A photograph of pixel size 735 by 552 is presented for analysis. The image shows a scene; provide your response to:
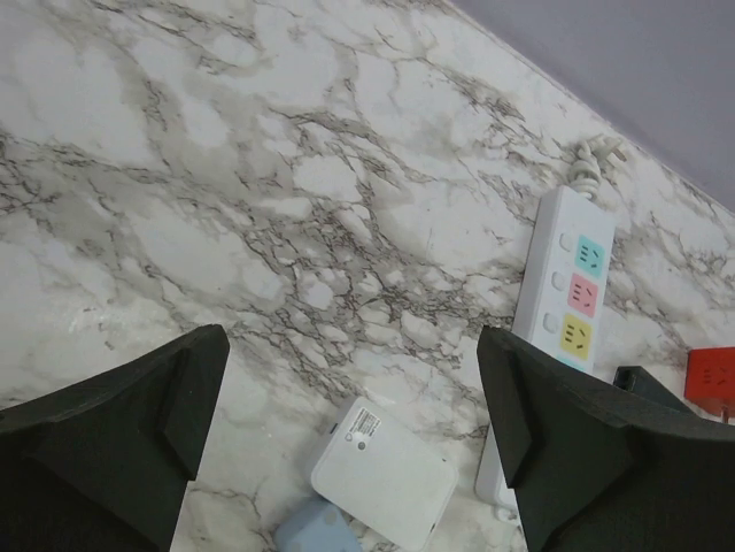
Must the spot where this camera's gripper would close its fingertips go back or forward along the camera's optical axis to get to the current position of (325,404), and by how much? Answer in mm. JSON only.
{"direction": "forward", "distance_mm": 182}

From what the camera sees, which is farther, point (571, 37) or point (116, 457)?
point (571, 37)

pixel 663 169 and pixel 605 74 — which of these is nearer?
pixel 605 74

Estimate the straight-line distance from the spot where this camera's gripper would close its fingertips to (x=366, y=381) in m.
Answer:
0.21

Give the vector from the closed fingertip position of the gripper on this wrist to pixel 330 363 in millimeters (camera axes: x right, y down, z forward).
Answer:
(-24, 43, 190)

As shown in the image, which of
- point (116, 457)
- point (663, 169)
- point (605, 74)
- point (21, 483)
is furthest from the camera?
point (663, 169)

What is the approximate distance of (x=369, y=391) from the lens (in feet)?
1.14

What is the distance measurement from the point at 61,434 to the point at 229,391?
0.794ft

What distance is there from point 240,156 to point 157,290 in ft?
0.39

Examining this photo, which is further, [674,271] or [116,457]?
[674,271]

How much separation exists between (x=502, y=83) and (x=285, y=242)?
0.31 meters

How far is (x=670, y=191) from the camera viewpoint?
1.858ft

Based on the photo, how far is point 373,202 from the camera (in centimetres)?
38.3

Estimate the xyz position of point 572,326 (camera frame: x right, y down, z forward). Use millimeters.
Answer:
(182, 40, 406)

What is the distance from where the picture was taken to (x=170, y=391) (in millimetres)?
113

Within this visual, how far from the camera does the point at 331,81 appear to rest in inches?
15.43

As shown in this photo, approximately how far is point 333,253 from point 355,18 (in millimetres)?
231

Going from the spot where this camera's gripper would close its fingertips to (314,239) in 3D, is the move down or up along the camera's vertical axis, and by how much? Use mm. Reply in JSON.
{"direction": "up", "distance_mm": 52}

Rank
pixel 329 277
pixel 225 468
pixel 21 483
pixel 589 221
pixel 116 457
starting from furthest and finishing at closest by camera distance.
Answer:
pixel 589 221
pixel 329 277
pixel 225 468
pixel 116 457
pixel 21 483

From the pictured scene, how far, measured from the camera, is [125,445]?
0.303 feet

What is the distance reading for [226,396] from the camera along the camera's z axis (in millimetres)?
305

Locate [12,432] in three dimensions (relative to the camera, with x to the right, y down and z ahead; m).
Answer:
(-0.053, 0.022, 0.066)

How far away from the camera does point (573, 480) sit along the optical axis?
0.279 feet

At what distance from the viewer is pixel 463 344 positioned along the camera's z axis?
0.39m

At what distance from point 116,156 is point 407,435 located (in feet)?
0.93

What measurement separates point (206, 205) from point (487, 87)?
317 millimetres

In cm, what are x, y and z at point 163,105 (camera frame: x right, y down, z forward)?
(-15.3, -12.9, 32.8)
